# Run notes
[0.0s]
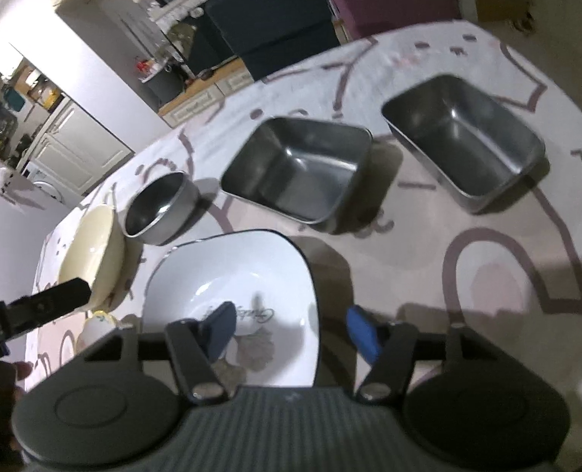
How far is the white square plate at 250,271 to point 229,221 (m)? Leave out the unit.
0.081

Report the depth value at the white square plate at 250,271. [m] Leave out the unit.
0.259

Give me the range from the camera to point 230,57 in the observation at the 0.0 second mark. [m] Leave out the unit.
1.689

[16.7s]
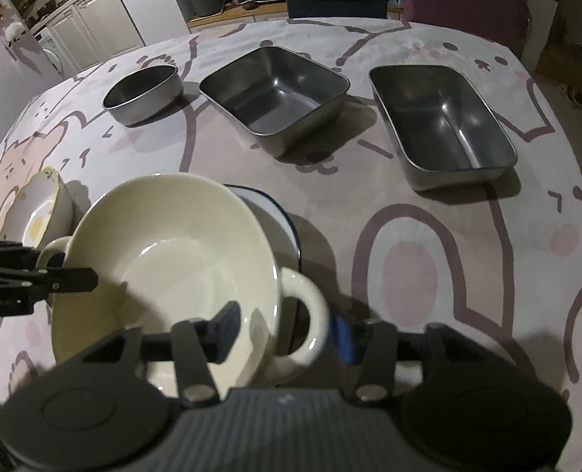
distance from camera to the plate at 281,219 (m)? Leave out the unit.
0.187

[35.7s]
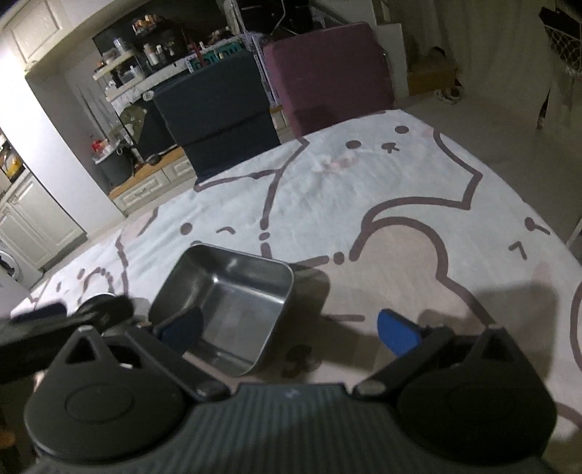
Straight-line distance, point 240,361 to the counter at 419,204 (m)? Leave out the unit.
0.251

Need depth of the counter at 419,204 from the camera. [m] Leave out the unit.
0.282

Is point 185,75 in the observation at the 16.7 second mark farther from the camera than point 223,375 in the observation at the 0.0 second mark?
yes

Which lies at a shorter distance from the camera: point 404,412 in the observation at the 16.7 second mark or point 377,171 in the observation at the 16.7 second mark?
point 404,412 in the observation at the 16.7 second mark

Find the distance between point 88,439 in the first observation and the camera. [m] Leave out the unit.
0.032

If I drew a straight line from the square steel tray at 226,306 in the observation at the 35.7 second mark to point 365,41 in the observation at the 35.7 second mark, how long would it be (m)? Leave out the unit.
1.881

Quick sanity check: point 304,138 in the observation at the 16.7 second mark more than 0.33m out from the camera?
no

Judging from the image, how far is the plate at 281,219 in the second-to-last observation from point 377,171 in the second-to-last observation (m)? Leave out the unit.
0.107

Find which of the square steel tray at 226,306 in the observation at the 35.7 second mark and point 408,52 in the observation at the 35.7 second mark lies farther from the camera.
point 408,52 in the observation at the 35.7 second mark

